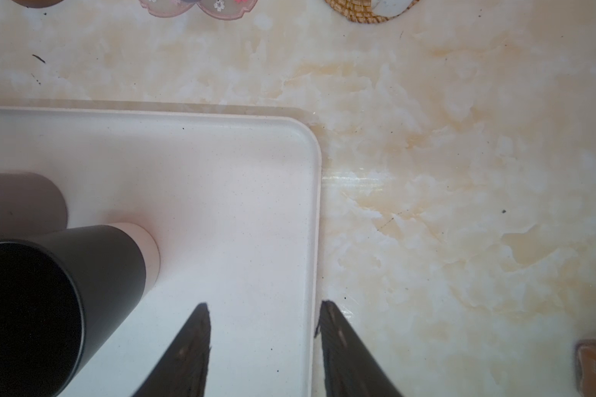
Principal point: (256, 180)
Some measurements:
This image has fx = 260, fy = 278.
With x right, y down, z forward as the camera axes, give the position of the black cup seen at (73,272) relative to the gripper's fingertips in inches.
=> (-4.1, 0.0, 1.7)
